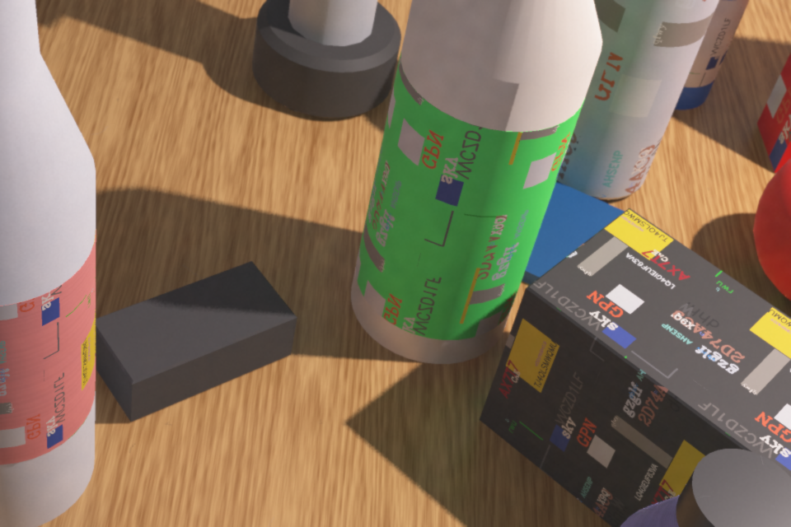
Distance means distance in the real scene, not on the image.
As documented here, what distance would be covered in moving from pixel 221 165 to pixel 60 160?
238mm

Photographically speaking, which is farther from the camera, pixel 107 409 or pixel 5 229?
pixel 107 409

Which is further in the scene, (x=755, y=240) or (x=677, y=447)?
(x=755, y=240)

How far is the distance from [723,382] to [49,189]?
22.9 centimetres

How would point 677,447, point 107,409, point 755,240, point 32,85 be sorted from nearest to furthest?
1. point 32,85
2. point 677,447
3. point 107,409
4. point 755,240

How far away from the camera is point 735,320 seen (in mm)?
452

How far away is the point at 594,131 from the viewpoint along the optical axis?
1.886 ft

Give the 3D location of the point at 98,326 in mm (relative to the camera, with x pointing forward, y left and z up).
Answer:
(471, 109, -23)

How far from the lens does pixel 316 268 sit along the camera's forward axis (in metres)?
0.544

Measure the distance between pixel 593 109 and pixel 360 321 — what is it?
14.5cm

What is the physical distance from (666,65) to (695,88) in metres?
0.119

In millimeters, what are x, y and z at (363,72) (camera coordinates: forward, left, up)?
(595, 15, 89)

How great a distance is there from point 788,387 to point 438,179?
0.457ft

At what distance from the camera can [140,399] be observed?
466mm

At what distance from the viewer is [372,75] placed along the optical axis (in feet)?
1.969

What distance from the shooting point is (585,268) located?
0.458 metres

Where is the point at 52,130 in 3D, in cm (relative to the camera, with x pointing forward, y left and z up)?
(33.6, 9.0, 3.5)

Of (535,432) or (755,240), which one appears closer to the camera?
(535,432)

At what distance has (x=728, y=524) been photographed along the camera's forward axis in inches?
12.65

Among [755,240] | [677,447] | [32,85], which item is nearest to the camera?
[32,85]

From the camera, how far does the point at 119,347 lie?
0.466 metres

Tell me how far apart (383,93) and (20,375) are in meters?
0.288

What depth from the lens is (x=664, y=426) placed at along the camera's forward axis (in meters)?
0.432
